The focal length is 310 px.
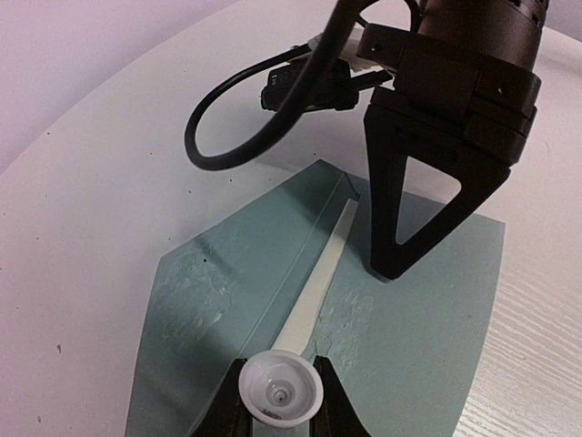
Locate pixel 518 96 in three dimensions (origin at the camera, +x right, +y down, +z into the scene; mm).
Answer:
(70, -34, 68)

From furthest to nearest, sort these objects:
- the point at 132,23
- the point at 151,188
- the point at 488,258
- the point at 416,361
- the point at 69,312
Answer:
the point at 132,23 → the point at 151,188 → the point at 69,312 → the point at 488,258 → the point at 416,361

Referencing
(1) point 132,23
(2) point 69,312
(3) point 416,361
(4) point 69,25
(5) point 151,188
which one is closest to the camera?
(3) point 416,361

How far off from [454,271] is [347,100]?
0.369 ft

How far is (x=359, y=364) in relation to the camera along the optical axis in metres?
0.131

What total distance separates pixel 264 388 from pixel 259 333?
0.078 m

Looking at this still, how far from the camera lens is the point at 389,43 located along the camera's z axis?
0.090m

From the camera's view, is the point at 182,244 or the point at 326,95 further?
the point at 182,244

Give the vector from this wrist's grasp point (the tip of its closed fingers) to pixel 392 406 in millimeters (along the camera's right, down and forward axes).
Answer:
(50, 35, 22)

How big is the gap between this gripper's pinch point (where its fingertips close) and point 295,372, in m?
0.023

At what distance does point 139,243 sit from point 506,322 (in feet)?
0.756

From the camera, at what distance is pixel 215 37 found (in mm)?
402

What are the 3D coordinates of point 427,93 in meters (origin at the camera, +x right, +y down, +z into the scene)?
(0.047, -0.039, 0.087)

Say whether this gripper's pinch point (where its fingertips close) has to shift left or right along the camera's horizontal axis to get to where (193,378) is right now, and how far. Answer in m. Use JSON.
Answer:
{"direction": "left", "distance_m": 0.045}

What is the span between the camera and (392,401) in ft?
0.383

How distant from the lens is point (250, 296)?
162 millimetres

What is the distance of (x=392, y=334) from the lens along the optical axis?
0.136 m

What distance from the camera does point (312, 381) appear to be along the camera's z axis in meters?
0.070

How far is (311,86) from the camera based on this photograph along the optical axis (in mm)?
85

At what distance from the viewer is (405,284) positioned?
0.150 metres

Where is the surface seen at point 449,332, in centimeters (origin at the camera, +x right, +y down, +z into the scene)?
(8.3, 5.9, 13.0)

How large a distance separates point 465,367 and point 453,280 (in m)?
0.047

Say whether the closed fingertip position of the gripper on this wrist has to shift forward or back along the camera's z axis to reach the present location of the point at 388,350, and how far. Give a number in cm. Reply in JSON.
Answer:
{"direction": "forward", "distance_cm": 3.9}

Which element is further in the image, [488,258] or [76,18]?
[76,18]

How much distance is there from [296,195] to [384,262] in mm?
74

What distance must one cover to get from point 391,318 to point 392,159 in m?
0.076

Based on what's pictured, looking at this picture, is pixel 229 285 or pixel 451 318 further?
pixel 229 285
